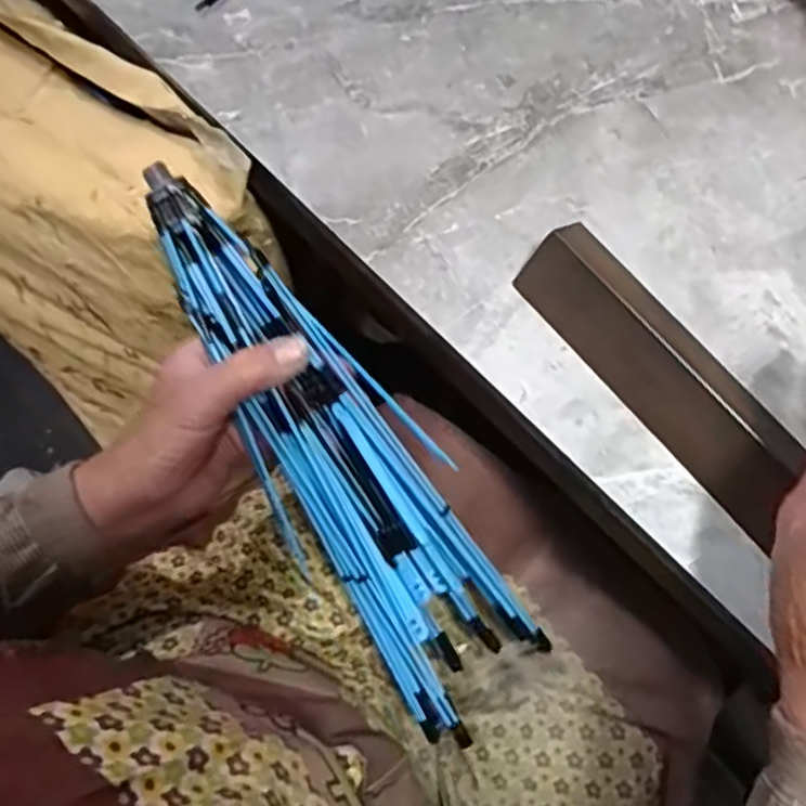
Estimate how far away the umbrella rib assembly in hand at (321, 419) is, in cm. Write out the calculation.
Opposite edges: (144, 179), (498, 651)
Actual span ~ 33.9 cm
Apparent span = sqrt((498 - 144)**2 + (651 - 179)**2) = 590 px
Focal length ~ 750 px
Depth = focal length * actual span / apparent span = 750 * 33.9 / 590 = 43.1 cm
